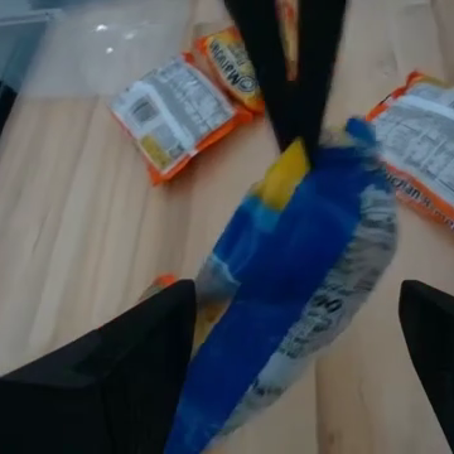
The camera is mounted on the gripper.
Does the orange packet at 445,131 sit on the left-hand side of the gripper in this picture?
No
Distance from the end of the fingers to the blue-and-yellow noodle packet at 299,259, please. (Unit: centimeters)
1.7 cm, roughly.
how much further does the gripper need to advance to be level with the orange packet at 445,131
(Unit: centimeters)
About 22.7 cm along the axis.
